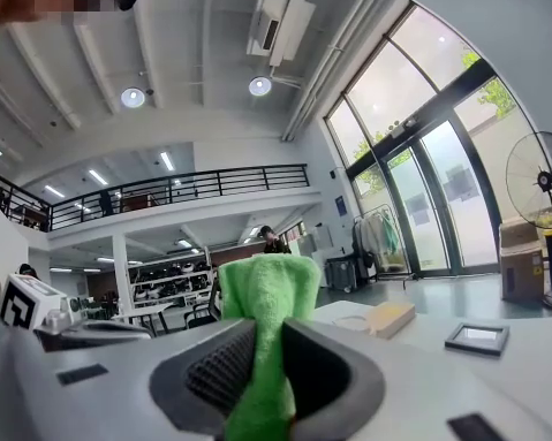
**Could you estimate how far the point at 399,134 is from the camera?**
266.6 centimetres

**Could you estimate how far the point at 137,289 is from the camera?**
337.1 centimetres

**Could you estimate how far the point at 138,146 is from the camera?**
402.6 centimetres

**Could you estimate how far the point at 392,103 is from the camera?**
266.3 centimetres

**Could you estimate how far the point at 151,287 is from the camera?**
349.1 centimetres

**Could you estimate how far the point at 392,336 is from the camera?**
42.2 centimetres

